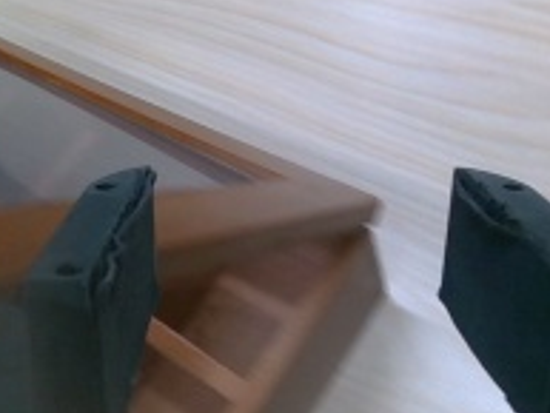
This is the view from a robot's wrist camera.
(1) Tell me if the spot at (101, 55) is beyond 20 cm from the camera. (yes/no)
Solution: yes
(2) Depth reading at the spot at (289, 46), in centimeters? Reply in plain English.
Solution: That's 33.4 cm.
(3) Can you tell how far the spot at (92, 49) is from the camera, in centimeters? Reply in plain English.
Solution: Its depth is about 37.7 cm.
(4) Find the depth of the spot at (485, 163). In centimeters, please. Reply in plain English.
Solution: Estimated at 26.8 cm.
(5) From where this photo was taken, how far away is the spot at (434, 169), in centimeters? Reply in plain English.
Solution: Around 27.3 cm.
